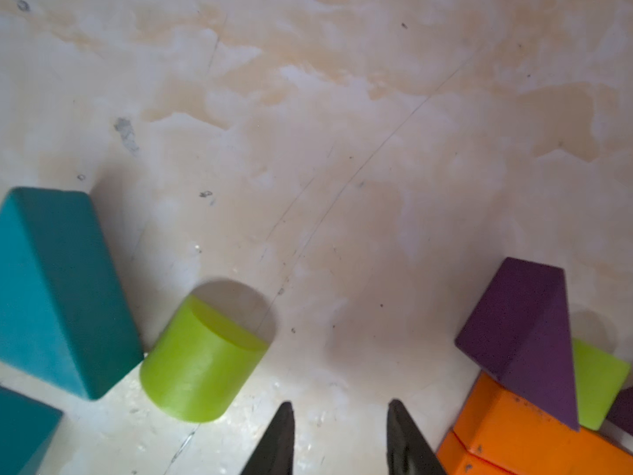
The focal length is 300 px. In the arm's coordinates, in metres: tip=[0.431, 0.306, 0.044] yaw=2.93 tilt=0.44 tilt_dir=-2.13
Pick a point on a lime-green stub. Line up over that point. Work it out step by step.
Lime-green stub: at (596, 384)
Where the gripper would land: (326, 383)
Gap right in the image ≈ 0.113 m
Gap up in the image ≈ 0.000 m
Image right, in the arm's axes = (cos(yaw), sin(yaw)) = (cos(2.93), sin(2.93)) = (-0.978, 0.210)
Image up, in the arm's axes = (-sin(yaw), cos(yaw)) = (-0.210, -0.978)
Move = gap right × image right + gap up × image up = 0.113 × (-0.978, 0.210) + 0.000 × (-0.210, -0.978) = (-0.111, 0.024) m
Goal = tip + move = (0.431, 0.306) + (-0.111, 0.024) = (0.320, 0.330) m
Length of the move = √((-0.111)² + 0.024²) = 0.114 m
Already lined up (within 0.02 m)? 0.114 ≥ 0.02, so no
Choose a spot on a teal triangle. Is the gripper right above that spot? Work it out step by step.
Teal triangle: at (38, 288)
Where the gripper would land: (326, 383)
Gap right in the image ≈ -0.080 m
Gap up in the image ≈ 0.043 m
Image right, in the arm's axes = (cos(yaw), sin(yaw)) = (cos(2.93), sin(2.93)) = (-0.978, 0.210)
Image up, in the arm's axes = (-sin(yaw), cos(yaw)) = (-0.210, -0.978)
Move = gap right × image right + gap up × image up = -0.080 × (-0.978, 0.210) + 0.043 × (-0.210, -0.978) = (0.069, -0.059) m
Goal = tip + move = (0.431, 0.306) + (0.069, -0.059) = (0.500, 0.247) m
Length of the move = √(0.069² + (-0.059)²) = 0.091 m
Lined up (within 0.02 m)? 0.091 ≥ 0.02, so no
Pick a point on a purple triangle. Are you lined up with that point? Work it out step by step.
Purple triangle: at (522, 337)
Where the gripper would land: (326, 383)
Gap right in the image ≈ 0.065 m
Gap up in the image ≈ 0.024 m
Image right, in the arm's axes = (cos(yaw), sin(yaw)) = (cos(2.93), sin(2.93)) = (-0.978, 0.210)
Image up, in the arm's axes = (-sin(yaw), cos(yaw)) = (-0.210, -0.978)
Move = gap right × image right + gap up × image up = 0.065 × (-0.978, 0.210) + 0.024 × (-0.210, -0.978) = (-0.069, -0.010) m
Goal = tip + move = (0.431, 0.306) + (-0.069, -0.010) = (0.362, 0.296) m
Length of the move = √((-0.069)² + (-0.010)²) = 0.070 m
Lined up (within 0.02 m)? 0.070 ≥ 0.02, so no
